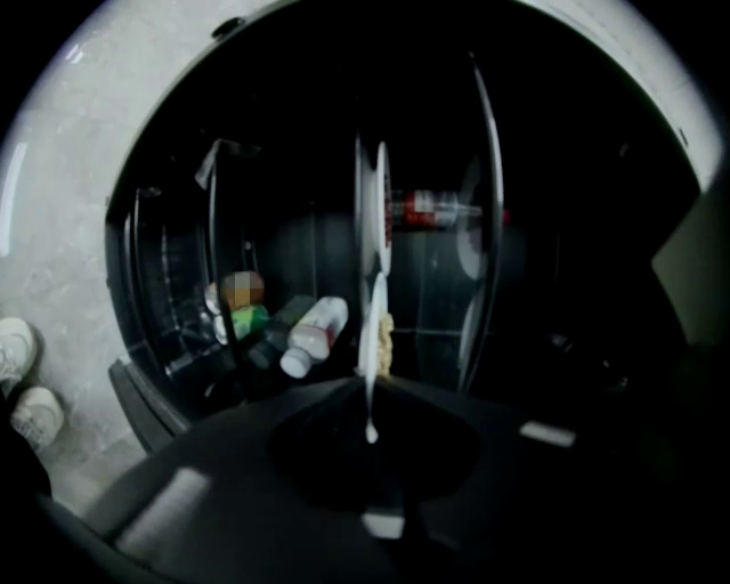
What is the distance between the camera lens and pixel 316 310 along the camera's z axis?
30.4 cm

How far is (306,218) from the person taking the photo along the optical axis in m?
0.325

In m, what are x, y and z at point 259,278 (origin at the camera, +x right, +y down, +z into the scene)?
(-0.237, -0.026, 0.350)

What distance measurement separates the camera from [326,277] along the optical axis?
1.151 feet

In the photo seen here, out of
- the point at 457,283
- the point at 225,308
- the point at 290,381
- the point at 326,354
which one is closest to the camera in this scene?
the point at 225,308

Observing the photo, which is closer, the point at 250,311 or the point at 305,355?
the point at 305,355

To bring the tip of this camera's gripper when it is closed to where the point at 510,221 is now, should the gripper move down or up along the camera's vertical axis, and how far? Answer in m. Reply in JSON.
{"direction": "up", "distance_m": 0.183}

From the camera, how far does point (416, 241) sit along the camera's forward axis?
0.302 m

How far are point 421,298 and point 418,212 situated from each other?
6.31 inches

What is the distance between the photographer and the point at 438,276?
0.313m

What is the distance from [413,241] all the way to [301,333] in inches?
9.81

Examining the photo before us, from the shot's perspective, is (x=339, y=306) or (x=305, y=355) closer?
(x=305, y=355)

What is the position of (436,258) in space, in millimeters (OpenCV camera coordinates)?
(133, -60, 305)

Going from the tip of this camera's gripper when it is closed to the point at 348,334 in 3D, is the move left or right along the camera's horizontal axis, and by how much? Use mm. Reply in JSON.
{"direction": "left", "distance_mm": 43}

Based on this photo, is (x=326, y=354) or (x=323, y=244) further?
(x=323, y=244)

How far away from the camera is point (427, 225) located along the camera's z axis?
0.886 feet

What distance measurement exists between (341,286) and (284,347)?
160 mm

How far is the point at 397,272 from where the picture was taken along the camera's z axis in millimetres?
323

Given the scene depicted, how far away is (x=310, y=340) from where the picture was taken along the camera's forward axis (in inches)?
9.79

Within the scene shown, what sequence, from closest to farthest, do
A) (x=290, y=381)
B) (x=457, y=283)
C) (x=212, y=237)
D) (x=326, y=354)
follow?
(x=212, y=237) → (x=290, y=381) → (x=326, y=354) → (x=457, y=283)

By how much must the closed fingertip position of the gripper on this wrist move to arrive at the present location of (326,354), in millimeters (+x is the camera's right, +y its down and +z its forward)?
(-70, 50, 156)

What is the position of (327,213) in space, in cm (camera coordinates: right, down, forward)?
(-7.2, -15.0, 31.5)

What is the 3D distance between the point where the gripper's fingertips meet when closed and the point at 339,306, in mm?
234

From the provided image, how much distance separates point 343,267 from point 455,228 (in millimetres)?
224

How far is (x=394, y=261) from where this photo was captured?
1.044ft

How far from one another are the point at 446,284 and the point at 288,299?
347 millimetres

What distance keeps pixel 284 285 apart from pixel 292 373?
21.9 cm
